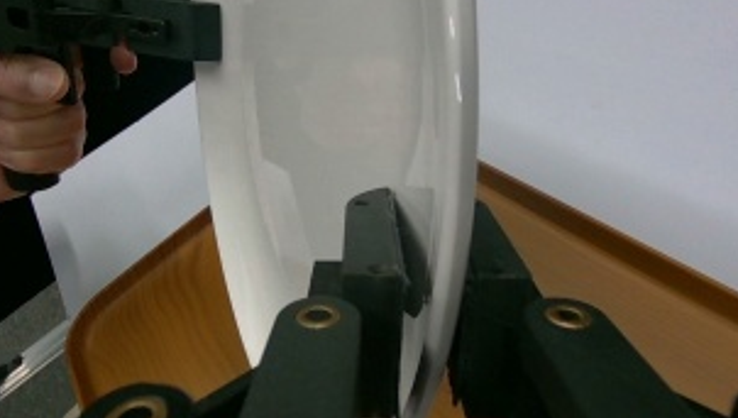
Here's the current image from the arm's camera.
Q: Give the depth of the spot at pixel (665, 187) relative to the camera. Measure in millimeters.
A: Maybe 280 mm.
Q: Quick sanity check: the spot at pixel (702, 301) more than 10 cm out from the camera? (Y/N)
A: Y.
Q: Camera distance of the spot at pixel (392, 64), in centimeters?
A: I'd say 11.1 cm.
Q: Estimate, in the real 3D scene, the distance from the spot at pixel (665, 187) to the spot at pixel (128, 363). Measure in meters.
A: I get 0.326 m.
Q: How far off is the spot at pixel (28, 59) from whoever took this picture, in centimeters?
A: 22.0 cm, roughly.
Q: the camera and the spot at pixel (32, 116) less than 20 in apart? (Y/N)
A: Y.
